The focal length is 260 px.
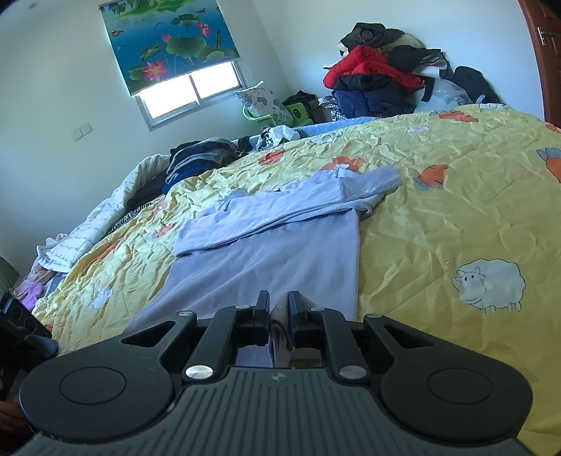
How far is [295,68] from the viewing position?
2.525m

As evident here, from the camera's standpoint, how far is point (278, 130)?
1018 mm

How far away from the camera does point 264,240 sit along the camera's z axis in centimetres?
38.1

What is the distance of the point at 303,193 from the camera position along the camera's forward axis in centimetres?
45.5

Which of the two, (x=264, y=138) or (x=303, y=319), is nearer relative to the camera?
(x=303, y=319)

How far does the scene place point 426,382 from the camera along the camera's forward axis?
0.047 meters

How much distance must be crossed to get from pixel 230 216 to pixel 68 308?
0.443 metres

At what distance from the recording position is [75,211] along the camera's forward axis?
1734 millimetres

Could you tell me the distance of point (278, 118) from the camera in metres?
2.248

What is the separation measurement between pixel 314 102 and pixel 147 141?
1.741 m

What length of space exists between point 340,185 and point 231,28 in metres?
2.867

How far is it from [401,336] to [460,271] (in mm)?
182

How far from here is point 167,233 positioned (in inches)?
22.64

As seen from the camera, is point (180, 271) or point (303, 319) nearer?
point (303, 319)

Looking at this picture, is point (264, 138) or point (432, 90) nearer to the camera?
point (264, 138)

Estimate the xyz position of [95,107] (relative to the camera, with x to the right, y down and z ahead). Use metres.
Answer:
(-1.566, -1.104, 1.653)

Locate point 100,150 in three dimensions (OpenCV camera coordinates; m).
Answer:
(-1.502, -0.724, 1.782)

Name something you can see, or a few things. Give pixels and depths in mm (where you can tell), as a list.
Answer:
- pale lavender long-sleeved shirt (281, 246): 347 mm
- yellow bedspread (438, 210): 283 mm
- window (189, 95)
